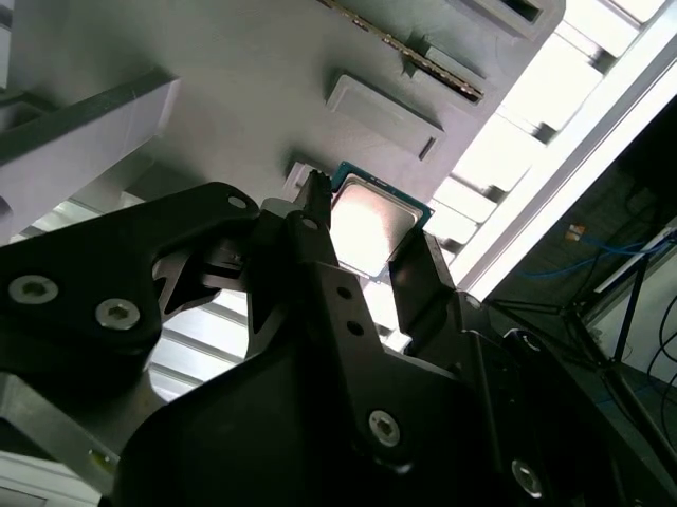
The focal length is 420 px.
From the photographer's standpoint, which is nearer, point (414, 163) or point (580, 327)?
point (414, 163)

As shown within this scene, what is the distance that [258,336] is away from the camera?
103mm

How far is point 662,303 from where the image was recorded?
117.4cm

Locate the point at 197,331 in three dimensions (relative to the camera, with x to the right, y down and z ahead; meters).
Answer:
(-0.100, 0.058, 0.300)

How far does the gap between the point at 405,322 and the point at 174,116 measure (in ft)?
0.515

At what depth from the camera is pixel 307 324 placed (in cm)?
8.6

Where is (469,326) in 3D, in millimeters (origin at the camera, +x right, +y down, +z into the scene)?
(35, 21, 112)

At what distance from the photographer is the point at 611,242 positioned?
122.1 centimetres

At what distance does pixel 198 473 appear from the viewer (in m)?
0.054

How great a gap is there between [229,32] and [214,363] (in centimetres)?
23.0

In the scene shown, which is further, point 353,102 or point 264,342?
point 353,102

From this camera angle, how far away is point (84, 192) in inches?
9.38

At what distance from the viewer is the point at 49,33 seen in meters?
0.194

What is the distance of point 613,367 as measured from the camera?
985mm

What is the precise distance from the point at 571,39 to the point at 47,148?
21.9cm

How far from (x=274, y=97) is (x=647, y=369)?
158.1cm

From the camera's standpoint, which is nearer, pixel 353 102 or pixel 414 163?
pixel 353 102

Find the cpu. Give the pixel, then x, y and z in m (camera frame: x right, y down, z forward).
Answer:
(373, 224), at (0.014, -0.010, 0.157)
